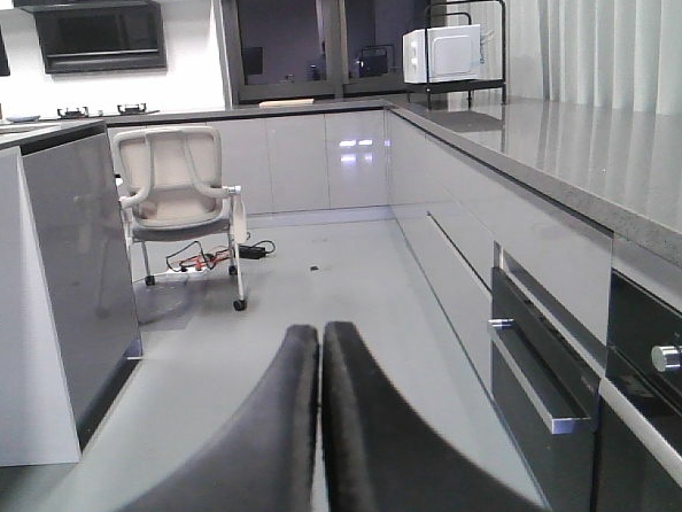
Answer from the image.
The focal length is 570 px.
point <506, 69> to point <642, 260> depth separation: 2.52 m
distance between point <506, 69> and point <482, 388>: 2.11 m
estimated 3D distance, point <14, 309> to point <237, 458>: 1.69 m
